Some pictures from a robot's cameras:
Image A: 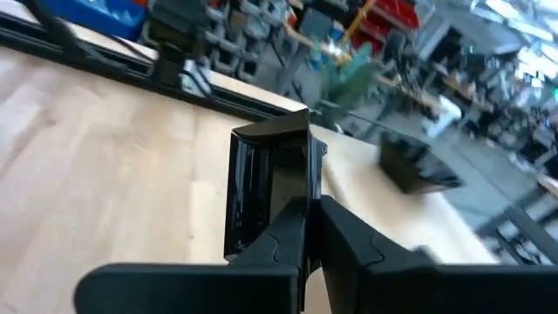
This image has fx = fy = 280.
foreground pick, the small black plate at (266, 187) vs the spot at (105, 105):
The small black plate at (266, 187).
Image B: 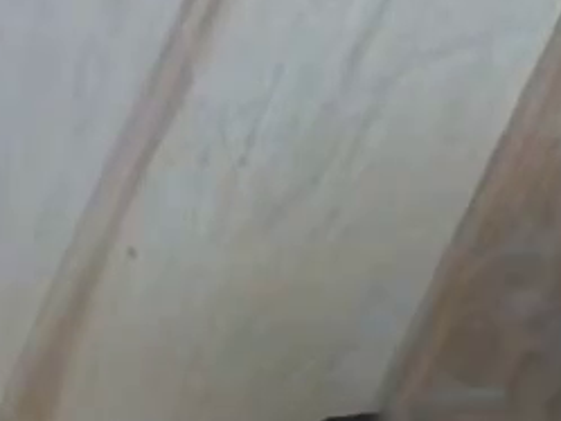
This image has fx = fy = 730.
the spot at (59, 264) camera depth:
10.5 centimetres.
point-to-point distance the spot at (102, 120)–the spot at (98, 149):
0.4 centimetres.
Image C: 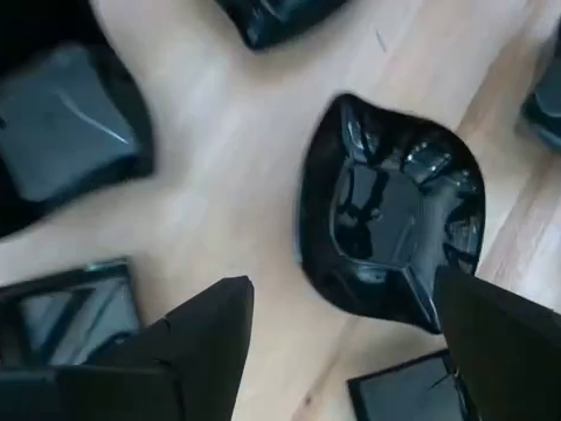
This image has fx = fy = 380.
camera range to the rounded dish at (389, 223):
15.1 centimetres.
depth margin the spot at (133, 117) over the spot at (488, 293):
8.6 centimetres.
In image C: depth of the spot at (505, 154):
18.8 centimetres.
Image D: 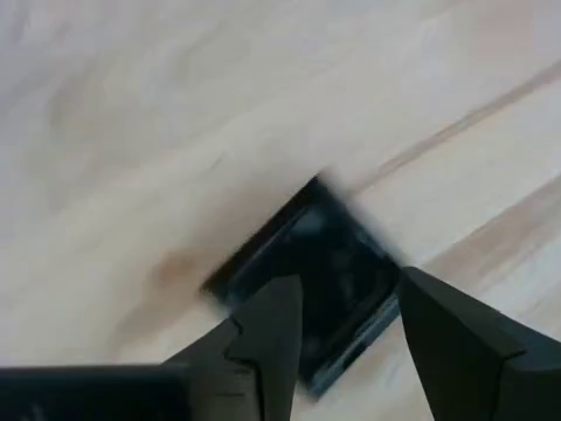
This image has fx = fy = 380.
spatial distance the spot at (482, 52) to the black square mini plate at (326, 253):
11.7 centimetres.
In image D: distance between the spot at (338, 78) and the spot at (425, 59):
4.1 centimetres.
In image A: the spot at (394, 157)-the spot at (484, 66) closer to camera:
The spot at (394, 157).
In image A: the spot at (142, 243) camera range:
29.5 centimetres.
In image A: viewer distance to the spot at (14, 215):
26.0 centimetres.
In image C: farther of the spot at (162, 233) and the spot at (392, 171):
The spot at (162, 233).
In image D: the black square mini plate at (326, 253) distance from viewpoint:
13.6 centimetres.
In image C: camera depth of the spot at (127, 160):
16.5 centimetres.
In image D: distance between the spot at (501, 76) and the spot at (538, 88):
2.0 centimetres.
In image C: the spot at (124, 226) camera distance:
17.4 centimetres.
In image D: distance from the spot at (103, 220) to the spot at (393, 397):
13.9 centimetres.
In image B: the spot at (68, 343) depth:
10.6 centimetres.
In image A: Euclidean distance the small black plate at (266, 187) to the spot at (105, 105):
40.9 centimetres.
